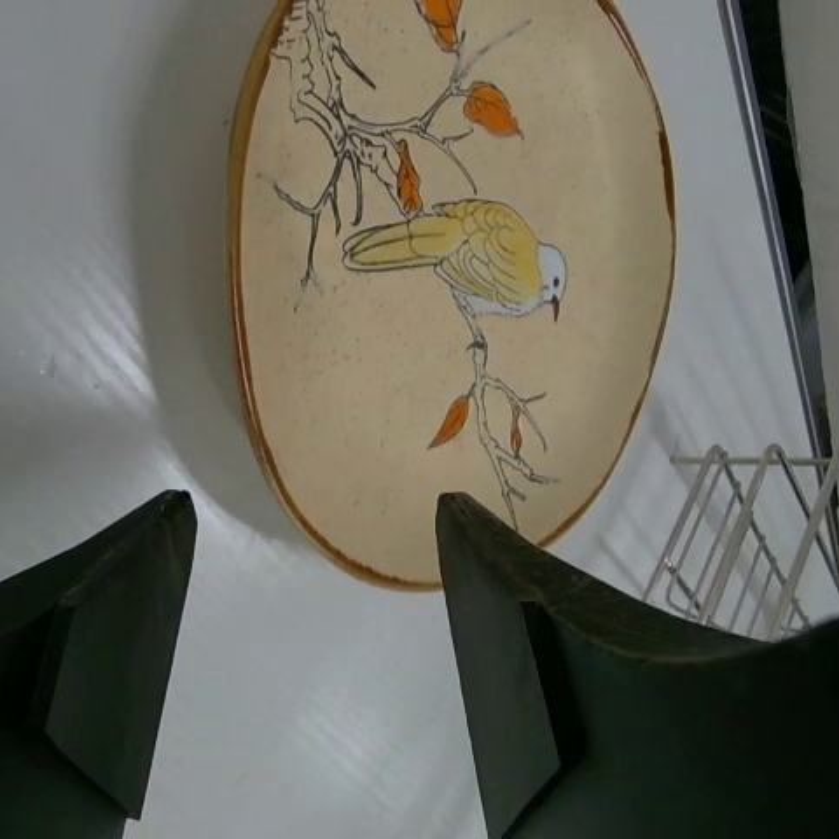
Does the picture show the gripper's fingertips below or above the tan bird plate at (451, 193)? below
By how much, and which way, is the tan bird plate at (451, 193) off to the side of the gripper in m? right: 0.041 meters
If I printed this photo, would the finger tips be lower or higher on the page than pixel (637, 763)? higher
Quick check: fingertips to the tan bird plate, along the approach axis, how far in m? 0.106 meters
